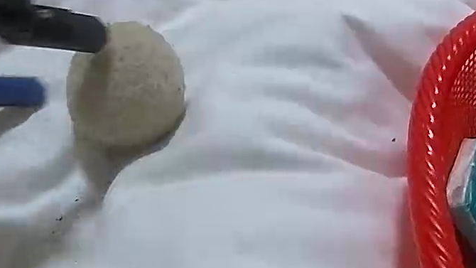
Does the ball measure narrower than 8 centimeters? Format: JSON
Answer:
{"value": true}
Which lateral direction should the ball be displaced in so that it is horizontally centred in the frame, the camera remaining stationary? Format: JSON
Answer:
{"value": "right"}
